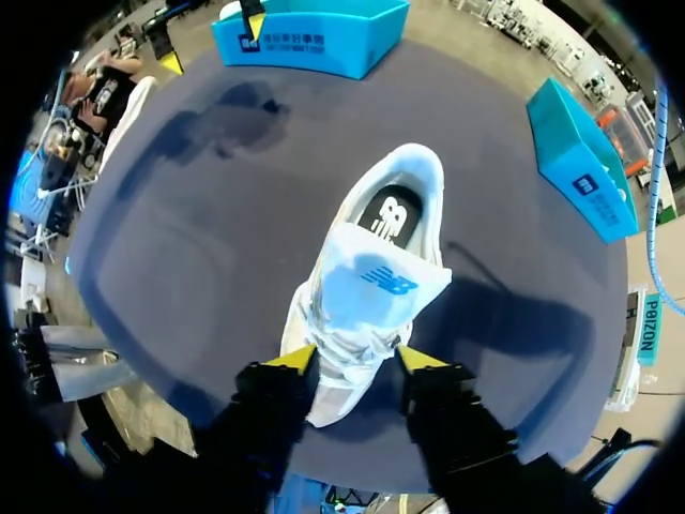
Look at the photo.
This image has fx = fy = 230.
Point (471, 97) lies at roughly 35.0 centimeters from the camera.
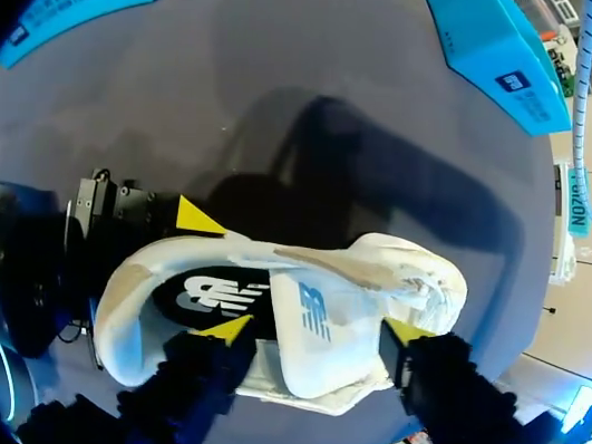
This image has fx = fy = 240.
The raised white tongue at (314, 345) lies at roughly 9.0 centimeters from the camera.
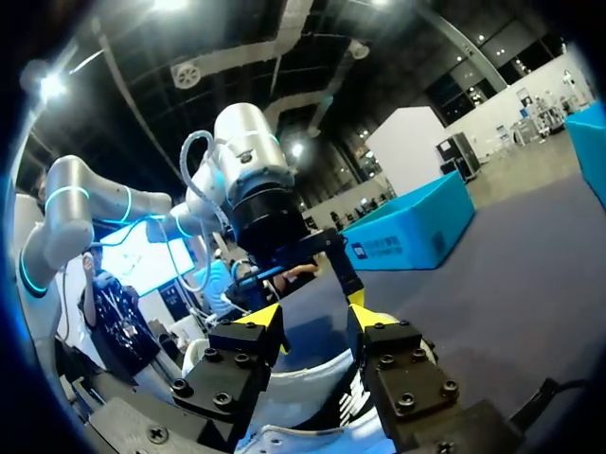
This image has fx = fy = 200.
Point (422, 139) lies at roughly 472.8 centimeters from the camera.
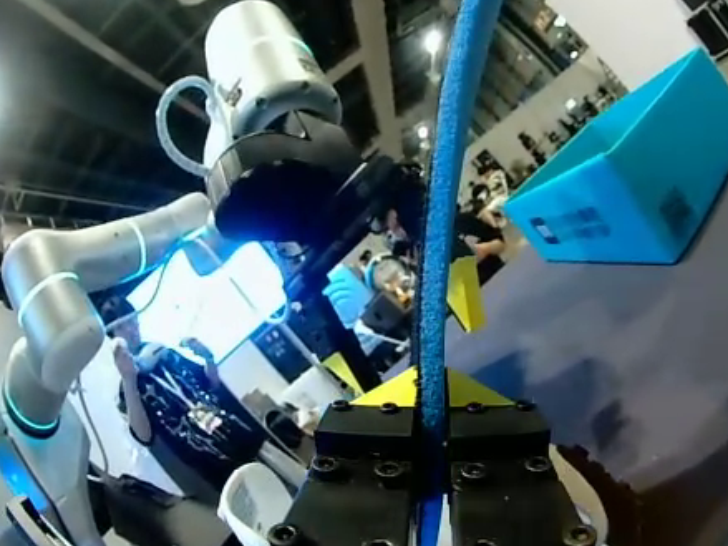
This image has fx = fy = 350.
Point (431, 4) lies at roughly 546.5 centimeters from the camera.
